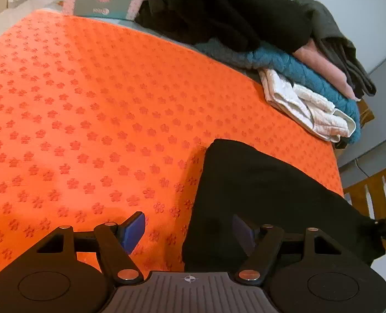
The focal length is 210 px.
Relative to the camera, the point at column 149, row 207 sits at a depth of 0.196 m.
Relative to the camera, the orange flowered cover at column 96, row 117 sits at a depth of 0.214 m.
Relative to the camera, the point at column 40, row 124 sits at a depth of 0.179 m.
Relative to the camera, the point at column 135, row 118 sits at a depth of 0.237 m.
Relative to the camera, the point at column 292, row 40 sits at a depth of 0.304 m.
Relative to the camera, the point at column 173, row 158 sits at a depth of 0.234 m.
